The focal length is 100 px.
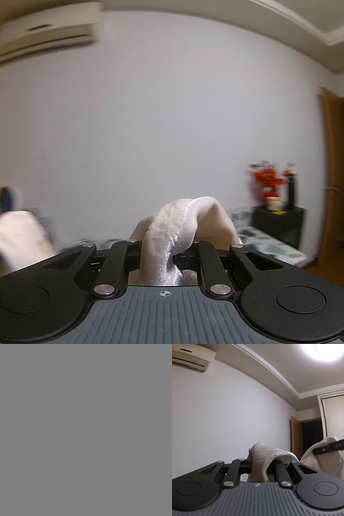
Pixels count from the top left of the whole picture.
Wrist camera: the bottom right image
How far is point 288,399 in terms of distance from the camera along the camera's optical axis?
2.37 m

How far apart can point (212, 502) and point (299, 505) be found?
0.159 feet

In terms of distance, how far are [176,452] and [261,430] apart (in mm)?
1241

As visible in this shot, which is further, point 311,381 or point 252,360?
point 311,381

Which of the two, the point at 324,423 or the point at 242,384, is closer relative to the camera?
the point at 242,384

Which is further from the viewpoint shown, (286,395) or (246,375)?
(286,395)

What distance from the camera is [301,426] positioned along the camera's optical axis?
9.009 ft

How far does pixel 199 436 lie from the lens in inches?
34.72

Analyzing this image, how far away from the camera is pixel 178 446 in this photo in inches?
27.57

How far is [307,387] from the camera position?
6.498 ft

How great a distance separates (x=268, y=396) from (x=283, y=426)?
72.8 cm

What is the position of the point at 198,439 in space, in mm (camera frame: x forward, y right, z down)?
(872, -596, 97)

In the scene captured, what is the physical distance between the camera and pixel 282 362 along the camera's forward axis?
1345mm

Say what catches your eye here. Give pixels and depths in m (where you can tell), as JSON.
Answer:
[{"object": "air conditioner", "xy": [185, 356]}, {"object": "white garment", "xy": [267, 455]}, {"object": "wardrobe", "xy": [341, 436], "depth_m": 1.540}]

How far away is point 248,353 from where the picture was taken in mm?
1091

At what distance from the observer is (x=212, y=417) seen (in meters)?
1.02

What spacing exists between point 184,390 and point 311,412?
305.3 centimetres

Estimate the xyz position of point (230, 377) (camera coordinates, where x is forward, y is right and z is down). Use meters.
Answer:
(1.258, -0.395, -0.765)
